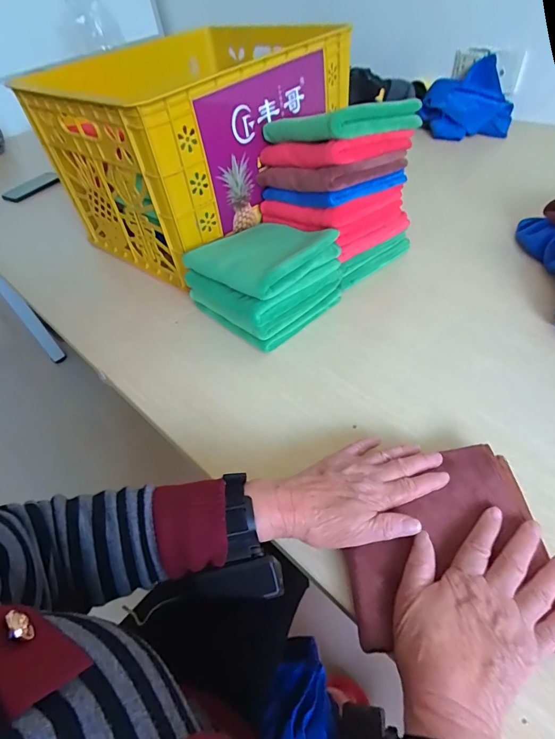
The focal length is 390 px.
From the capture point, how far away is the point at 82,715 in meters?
0.167

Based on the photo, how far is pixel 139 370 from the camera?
584mm

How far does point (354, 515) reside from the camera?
1.094 ft

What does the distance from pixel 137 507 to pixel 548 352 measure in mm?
525

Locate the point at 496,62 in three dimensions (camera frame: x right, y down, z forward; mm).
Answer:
(627, -879, 1119)

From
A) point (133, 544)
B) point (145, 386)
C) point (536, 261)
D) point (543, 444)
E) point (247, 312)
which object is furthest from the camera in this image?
point (536, 261)

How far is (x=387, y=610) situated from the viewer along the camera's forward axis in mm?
307

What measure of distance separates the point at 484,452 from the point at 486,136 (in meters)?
1.064

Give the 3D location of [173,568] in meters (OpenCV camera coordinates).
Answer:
(-0.085, 0.164, 0.322)

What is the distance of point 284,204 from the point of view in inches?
25.08

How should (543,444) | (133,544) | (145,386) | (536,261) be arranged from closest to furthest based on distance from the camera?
(133,544) < (543,444) < (145,386) < (536,261)

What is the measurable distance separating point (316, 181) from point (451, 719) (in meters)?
0.581

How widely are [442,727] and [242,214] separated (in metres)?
0.668

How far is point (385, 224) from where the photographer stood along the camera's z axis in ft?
2.075

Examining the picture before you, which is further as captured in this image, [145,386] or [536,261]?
[536,261]

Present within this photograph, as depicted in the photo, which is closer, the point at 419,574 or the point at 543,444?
the point at 419,574

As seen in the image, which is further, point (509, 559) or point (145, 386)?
point (145, 386)

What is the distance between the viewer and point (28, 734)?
14.9 centimetres

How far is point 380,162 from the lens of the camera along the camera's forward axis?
580 millimetres

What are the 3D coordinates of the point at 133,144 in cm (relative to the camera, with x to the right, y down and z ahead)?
(-19.8, -30.9, 53.8)

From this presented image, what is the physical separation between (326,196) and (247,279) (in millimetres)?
172

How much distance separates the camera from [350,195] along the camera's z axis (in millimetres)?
570

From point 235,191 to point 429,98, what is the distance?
92.3cm
